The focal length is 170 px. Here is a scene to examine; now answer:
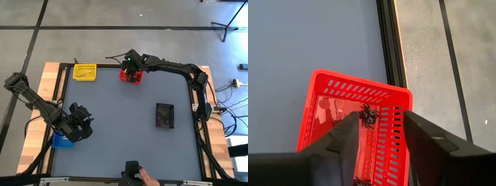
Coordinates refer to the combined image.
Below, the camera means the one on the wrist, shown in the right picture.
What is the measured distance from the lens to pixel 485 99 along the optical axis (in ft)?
5.34

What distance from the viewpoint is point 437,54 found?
143.7 centimetres

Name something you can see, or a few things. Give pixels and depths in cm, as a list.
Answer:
- far-edge red bin (360, 81): 17.1 cm

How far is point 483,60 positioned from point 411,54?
89.7 centimetres

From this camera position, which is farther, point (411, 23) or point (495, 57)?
point (495, 57)

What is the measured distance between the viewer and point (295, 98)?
196 millimetres

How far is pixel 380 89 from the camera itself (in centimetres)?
18.5

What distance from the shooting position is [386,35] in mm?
253

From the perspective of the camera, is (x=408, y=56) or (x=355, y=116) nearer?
(x=355, y=116)

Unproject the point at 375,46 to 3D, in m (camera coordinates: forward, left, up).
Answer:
(0.254, -0.005, 0.071)

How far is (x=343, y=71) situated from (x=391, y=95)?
0.246 ft

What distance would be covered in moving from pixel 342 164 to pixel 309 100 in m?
0.10

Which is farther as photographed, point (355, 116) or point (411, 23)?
point (411, 23)

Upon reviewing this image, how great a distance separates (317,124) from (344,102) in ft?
0.14

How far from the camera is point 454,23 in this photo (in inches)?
62.73

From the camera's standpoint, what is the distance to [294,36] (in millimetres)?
206

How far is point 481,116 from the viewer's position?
5.143 ft

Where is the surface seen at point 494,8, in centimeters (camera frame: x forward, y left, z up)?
(193.3, -137.5, 95.8)
